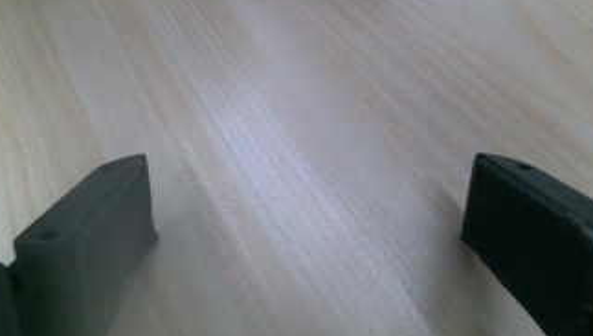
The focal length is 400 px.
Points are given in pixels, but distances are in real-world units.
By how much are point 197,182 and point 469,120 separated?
0.081 m

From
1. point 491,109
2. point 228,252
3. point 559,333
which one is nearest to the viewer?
point 559,333

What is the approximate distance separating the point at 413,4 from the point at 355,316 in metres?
0.107

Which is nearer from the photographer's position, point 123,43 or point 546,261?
point 546,261

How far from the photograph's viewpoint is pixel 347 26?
13.6cm

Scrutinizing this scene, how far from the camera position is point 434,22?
0.138 metres

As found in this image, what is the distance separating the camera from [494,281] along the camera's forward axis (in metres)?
0.101

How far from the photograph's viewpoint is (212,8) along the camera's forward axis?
13.8 centimetres

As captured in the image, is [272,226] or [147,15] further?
[147,15]

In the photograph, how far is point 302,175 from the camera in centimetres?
11.1

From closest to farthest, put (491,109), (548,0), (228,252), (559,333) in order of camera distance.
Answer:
(559,333) < (228,252) < (491,109) < (548,0)

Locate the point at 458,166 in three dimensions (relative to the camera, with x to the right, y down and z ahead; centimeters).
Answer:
(4.5, -0.1, 11.3)

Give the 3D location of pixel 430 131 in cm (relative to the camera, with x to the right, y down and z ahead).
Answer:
(3.9, -1.1, 11.8)

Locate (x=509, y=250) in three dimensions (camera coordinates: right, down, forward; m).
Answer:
(0.040, 0.016, 0.079)

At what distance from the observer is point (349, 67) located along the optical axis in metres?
0.128

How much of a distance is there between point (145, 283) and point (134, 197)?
29 mm

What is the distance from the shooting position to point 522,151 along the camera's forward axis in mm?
116

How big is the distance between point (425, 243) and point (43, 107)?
11.7 centimetres

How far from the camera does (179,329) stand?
3.61 inches

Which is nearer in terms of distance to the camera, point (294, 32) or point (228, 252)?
point (228, 252)

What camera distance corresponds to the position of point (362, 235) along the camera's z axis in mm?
103

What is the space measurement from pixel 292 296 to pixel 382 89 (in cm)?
6.8
